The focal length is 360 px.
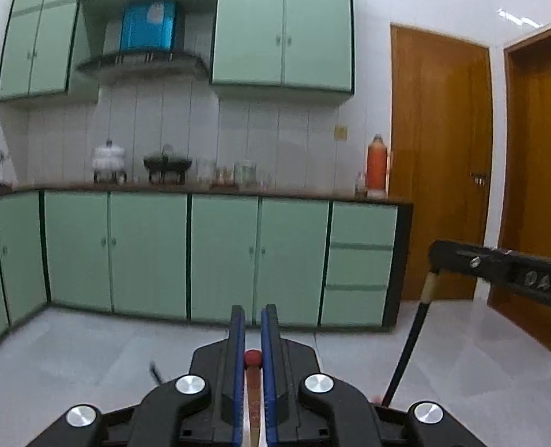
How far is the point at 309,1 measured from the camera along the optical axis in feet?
5.641

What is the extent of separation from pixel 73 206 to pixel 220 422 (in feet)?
6.752

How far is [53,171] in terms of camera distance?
2249 millimetres

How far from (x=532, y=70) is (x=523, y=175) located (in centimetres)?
82.0

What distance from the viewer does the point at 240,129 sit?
2.266 metres

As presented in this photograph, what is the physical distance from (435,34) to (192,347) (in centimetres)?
265.6

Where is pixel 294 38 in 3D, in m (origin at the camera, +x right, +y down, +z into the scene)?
(0.119, -1.017, 1.758)

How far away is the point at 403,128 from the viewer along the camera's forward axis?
90.33 inches

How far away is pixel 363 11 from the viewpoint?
2.144 m

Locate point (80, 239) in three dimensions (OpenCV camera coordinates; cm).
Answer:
(-111.4, 9.5, 181.4)

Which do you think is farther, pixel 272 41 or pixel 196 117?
pixel 196 117

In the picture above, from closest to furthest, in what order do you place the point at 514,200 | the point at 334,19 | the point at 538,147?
the point at 334,19
the point at 538,147
the point at 514,200

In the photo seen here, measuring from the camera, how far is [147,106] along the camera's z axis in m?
2.218

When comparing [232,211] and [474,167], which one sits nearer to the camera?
[232,211]

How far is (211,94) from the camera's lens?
7.292 feet

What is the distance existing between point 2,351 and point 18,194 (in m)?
0.840

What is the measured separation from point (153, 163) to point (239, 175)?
52.4cm

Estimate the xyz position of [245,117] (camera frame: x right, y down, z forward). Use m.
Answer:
(-0.190, -0.700, 2.254)

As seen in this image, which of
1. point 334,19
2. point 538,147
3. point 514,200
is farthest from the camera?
point 514,200

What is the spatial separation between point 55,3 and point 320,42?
1.735 m

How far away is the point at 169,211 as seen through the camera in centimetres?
180.3

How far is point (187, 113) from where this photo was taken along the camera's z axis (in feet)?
7.339

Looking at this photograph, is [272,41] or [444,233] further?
[444,233]
